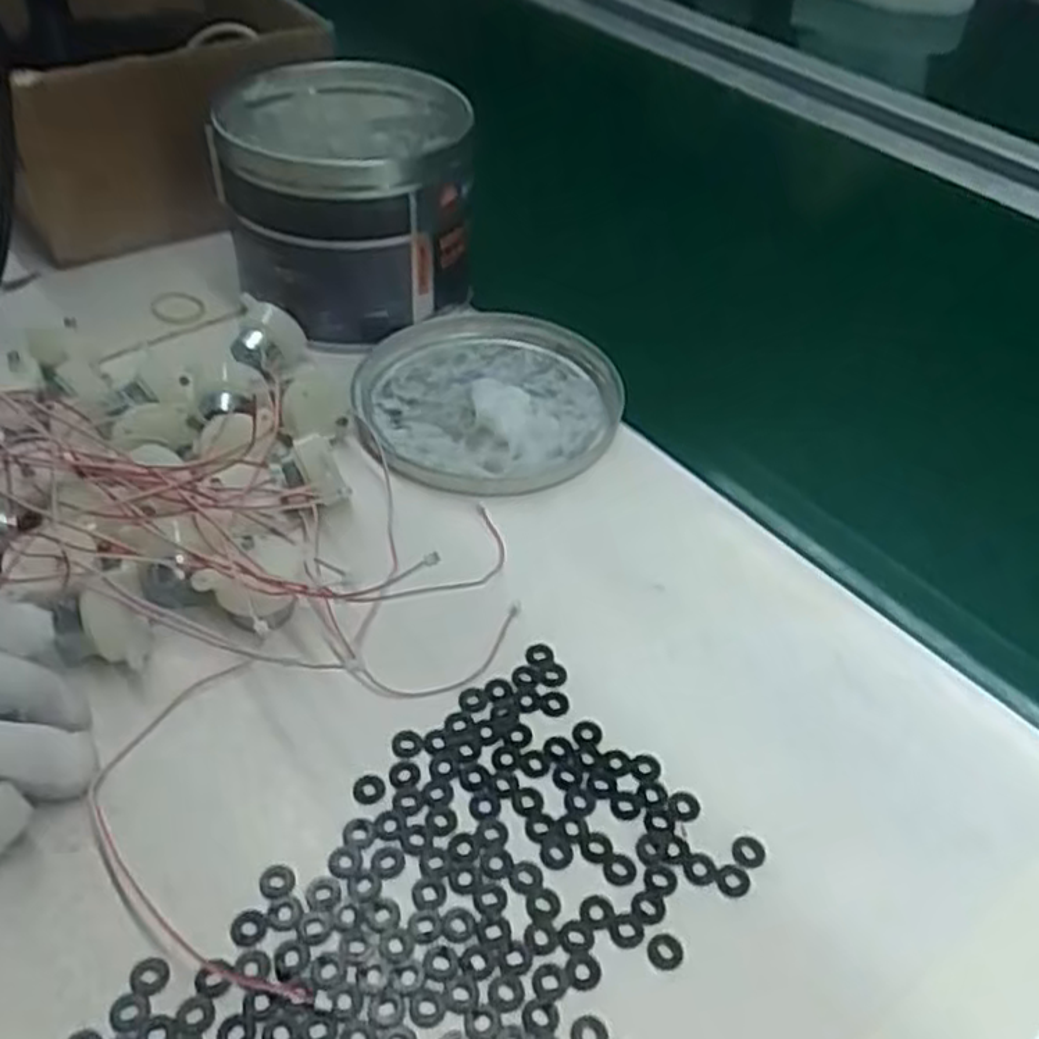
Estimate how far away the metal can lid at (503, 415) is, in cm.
47.7
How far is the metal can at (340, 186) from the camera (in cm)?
52.2
